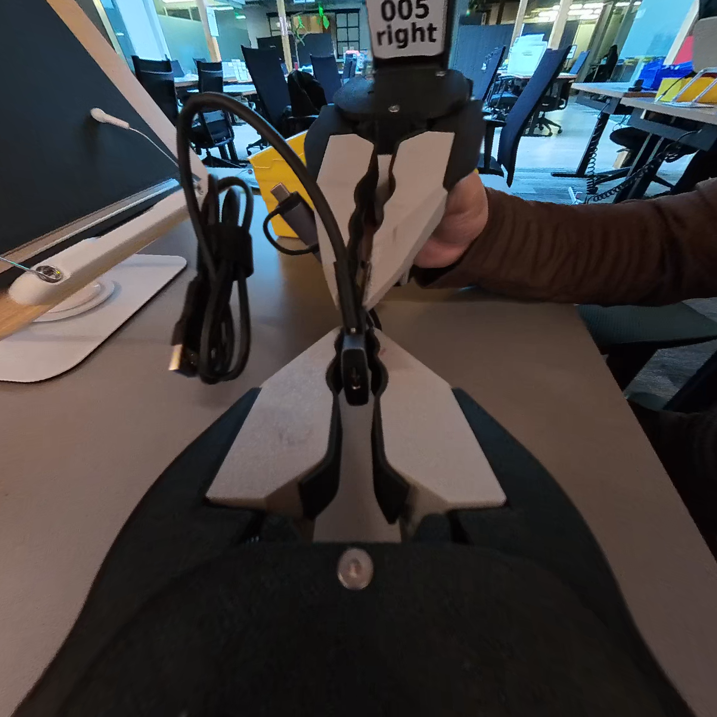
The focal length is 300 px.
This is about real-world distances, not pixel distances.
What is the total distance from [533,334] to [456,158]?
0.20 m

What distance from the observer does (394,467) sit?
0.231ft

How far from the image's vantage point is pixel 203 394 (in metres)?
0.24

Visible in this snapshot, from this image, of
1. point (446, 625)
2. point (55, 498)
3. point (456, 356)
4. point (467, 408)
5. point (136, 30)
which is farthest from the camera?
point (136, 30)

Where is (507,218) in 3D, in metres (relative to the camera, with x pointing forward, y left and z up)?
(0.264, -0.130, 0.123)

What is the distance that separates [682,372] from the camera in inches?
49.44

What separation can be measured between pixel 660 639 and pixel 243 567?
19.6 centimetres

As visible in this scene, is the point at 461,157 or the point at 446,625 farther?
the point at 461,157

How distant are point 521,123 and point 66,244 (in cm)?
221.1

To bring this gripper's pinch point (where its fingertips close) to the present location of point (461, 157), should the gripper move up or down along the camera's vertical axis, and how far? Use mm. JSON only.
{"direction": "up", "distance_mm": 78}

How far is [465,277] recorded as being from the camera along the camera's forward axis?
29.2 centimetres

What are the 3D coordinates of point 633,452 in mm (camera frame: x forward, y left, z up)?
(197, -180, -62)

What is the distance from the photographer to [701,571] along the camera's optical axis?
0.15 meters

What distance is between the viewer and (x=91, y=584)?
0.15m

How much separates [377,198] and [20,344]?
1.157 feet

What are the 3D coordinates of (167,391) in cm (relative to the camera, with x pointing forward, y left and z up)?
(24.2, 15.3, -2.7)

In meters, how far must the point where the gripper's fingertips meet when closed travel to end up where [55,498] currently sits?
0.21

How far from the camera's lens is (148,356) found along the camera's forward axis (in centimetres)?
27.1

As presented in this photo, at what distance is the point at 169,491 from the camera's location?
65 mm

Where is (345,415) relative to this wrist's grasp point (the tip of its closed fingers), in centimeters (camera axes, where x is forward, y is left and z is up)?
(7.0, 0.9, -5.7)

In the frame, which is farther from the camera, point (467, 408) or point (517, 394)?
point (517, 394)

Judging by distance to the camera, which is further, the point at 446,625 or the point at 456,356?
the point at 456,356

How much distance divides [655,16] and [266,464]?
283.74 inches

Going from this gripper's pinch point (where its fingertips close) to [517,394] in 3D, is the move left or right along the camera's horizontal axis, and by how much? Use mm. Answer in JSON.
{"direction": "right", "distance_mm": 123}

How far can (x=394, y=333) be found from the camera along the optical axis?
28.8 centimetres

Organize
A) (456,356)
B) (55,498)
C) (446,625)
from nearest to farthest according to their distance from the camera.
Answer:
(446,625)
(55,498)
(456,356)
